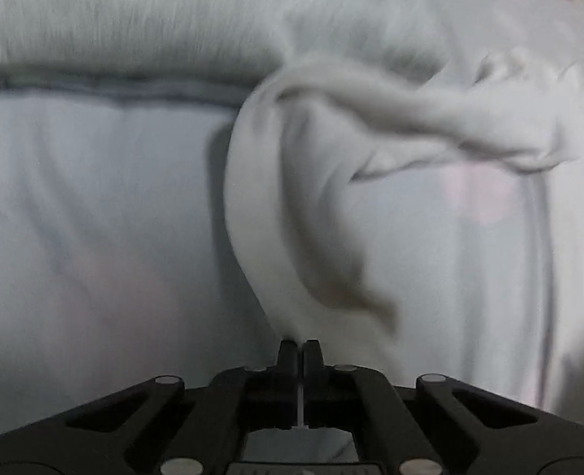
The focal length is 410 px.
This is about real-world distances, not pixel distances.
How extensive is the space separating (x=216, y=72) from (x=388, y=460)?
0.19 metres

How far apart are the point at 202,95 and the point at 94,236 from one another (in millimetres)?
95

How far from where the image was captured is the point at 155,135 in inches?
7.65

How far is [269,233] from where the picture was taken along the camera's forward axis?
0.17m

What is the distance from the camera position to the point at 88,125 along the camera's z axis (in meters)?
0.18

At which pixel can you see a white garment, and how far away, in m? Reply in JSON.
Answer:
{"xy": [300, 194], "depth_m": 0.178}

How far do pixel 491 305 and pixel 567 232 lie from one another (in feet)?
0.47

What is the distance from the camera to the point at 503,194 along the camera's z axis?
0.27 m

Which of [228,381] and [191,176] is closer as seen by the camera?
[228,381]

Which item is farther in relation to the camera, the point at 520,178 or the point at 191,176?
the point at 520,178

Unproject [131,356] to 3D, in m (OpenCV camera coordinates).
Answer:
(-0.068, 0.049, 0.156)

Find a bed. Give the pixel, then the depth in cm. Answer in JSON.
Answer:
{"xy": [55, 215], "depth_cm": 16.1}

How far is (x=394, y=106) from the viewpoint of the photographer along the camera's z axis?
0.657 feet

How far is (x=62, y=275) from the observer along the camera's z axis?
0.15 m

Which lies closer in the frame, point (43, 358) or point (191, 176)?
point (43, 358)

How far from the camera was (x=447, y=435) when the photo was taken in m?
0.07

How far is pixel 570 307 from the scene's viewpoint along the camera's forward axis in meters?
0.27

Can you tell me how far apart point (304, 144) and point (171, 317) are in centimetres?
9.7

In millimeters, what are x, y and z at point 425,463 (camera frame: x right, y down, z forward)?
(23, 38, 58)
